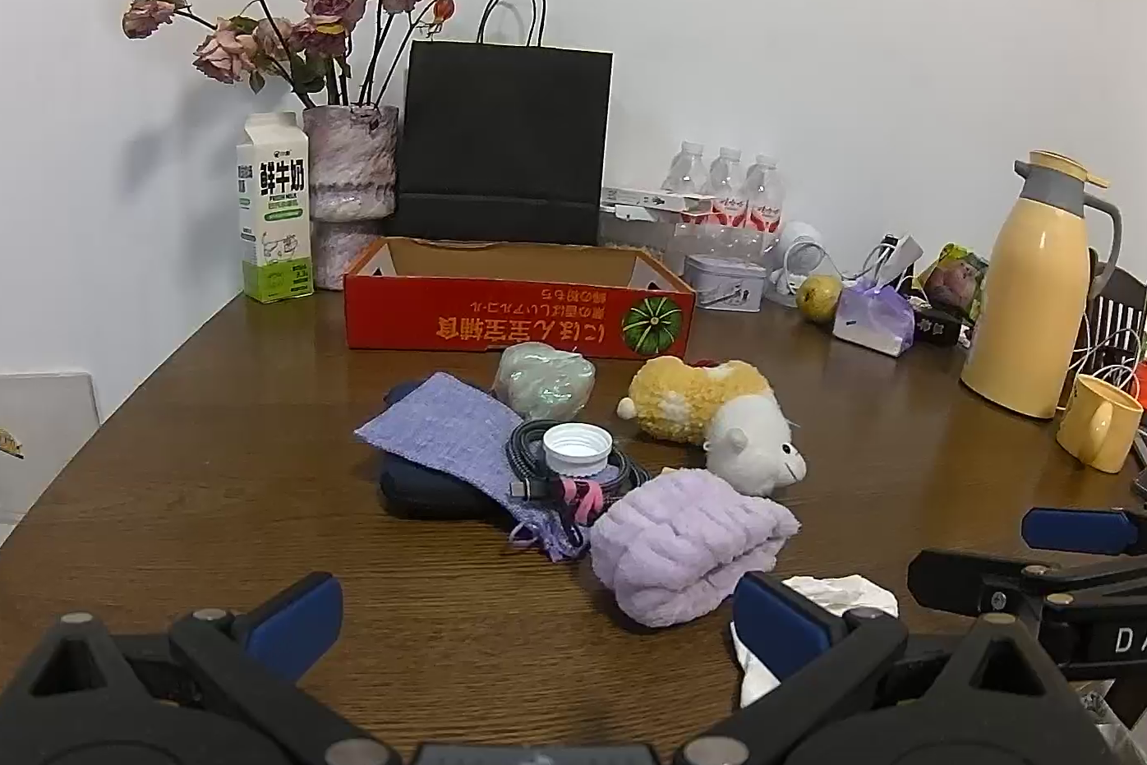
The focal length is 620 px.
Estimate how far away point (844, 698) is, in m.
0.068
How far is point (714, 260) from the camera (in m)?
0.826
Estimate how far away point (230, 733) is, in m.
0.058
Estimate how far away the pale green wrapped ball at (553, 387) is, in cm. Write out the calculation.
Real size ≈ 6.5 cm
Edge pixels: (496, 371), (588, 397)
Size in the image = √((588 − 496)² + (397 − 371)²) = 96 px
Distance from the camera = focal length × real size / size in the image = 620 × 6.5 / 96 = 42.0 cm
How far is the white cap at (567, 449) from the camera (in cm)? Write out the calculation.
Real size ≈ 4.0 cm
Edge pixels: (541, 448), (610, 452)
Size in the image = √((610 − 541)² + (452 − 448)²) = 69 px
Distance from the camera = focal length × real size / size in the image = 620 × 4.0 / 69 = 35.9 cm
